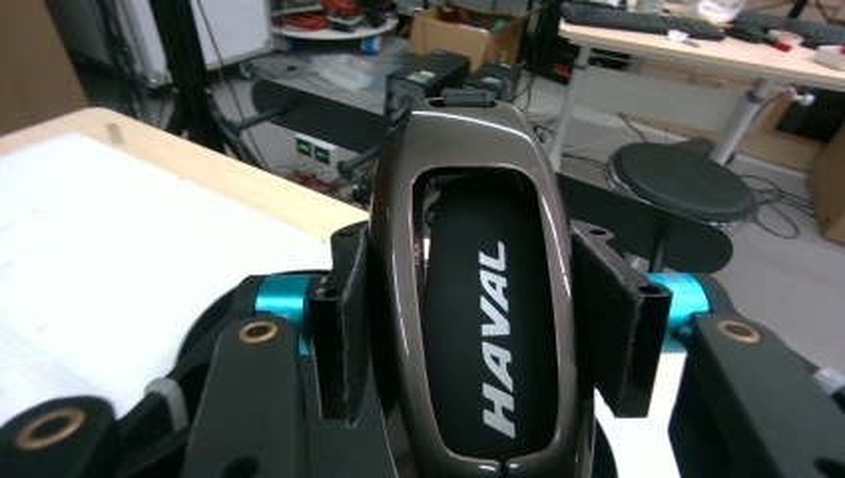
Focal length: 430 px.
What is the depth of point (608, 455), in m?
0.266
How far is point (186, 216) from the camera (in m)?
0.440
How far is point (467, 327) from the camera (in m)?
0.084
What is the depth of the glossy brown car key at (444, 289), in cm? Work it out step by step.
Actual size ≈ 3.9 cm
Endpoints: (373, 294), (570, 283)
Apparent size = √((570 - 373)² + (294 - 283)²) = 197 px
Depth = focal length · actual size / apparent size = 430 · 3.9 / 197 = 8.5 cm
